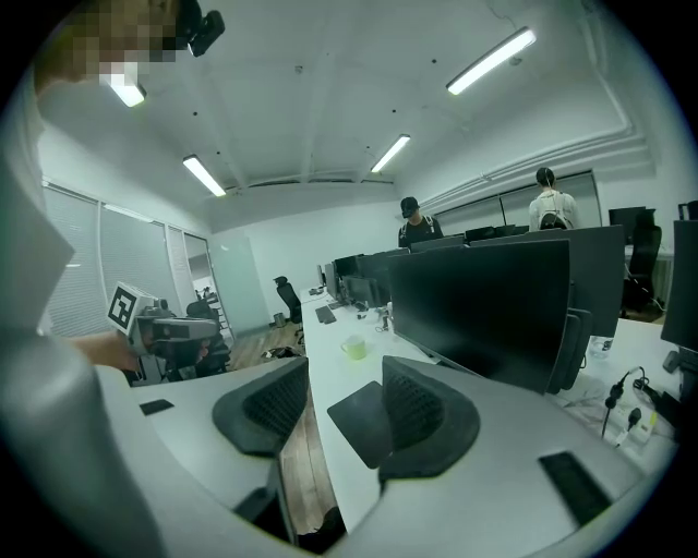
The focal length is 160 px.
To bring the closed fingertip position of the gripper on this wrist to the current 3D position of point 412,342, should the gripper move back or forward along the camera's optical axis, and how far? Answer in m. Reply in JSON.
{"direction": "forward", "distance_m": 0.439}

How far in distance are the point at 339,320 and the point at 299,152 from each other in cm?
339.8

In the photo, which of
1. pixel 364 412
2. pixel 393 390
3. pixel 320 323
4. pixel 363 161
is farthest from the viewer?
pixel 363 161

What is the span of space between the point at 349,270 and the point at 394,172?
362.3cm

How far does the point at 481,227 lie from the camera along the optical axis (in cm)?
282.3

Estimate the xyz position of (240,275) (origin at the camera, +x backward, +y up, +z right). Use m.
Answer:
(-3.263, 0.014, -2.375)

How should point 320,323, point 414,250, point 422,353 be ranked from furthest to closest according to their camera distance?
point 320,323 > point 414,250 > point 422,353

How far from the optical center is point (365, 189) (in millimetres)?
4296

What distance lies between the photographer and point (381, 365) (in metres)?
0.64

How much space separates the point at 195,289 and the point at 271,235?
193.0 cm

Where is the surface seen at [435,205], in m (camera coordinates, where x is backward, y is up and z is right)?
(-3.383, 1.635, 2.033)

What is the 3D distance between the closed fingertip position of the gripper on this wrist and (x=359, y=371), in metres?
0.64

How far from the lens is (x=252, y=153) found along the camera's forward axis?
244.3 cm

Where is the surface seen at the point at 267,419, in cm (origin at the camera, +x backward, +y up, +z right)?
(-5.6, -6.5, -3.6)

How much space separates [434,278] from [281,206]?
4035mm

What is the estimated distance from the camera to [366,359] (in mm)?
709

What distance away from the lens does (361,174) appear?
3.90 m

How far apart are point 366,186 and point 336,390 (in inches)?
189.97

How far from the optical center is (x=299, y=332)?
115.65 inches

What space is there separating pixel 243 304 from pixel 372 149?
4446 millimetres

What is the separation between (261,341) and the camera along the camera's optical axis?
2.86 m

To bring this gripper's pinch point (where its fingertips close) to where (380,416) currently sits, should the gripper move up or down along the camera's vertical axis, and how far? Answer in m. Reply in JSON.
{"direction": "down", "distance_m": 0.365}

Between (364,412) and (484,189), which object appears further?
(484,189)

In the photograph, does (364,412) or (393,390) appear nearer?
(393,390)

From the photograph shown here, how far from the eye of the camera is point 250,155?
247.8 centimetres

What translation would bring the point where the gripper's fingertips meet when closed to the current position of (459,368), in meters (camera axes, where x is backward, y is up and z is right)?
(-0.250, -0.197, 0.306)

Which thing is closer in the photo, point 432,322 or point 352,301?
point 432,322
